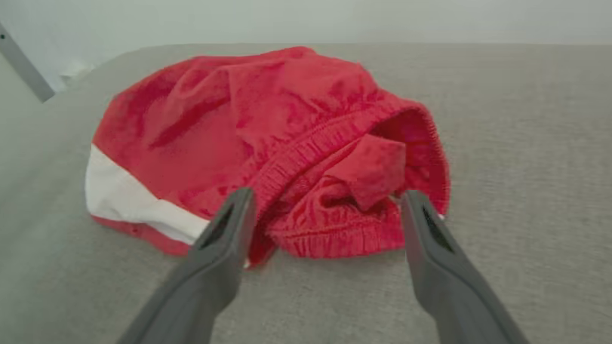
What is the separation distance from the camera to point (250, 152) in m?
0.21

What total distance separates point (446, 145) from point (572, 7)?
446 mm

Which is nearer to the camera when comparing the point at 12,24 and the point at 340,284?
the point at 340,284

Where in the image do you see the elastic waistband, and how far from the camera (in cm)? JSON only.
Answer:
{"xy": [325, 141], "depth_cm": 18.9}

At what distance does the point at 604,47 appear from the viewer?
312 mm

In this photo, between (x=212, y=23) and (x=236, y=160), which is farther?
(x=212, y=23)

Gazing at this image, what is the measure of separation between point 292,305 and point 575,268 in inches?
5.45

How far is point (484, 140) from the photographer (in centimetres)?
24.1

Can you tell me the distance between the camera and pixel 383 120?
0.19 meters

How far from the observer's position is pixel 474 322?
0.07 m

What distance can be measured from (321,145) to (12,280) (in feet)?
0.79

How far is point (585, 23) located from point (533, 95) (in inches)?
14.66

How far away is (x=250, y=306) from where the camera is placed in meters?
0.20

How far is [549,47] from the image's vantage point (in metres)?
0.33

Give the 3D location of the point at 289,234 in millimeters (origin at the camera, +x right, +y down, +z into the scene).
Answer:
(-8, 30, 182)

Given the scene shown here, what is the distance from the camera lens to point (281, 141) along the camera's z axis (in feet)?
0.66

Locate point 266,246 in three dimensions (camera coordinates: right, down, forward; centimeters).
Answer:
(-2.2, 4.2, 21.3)

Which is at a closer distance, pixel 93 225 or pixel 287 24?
pixel 93 225
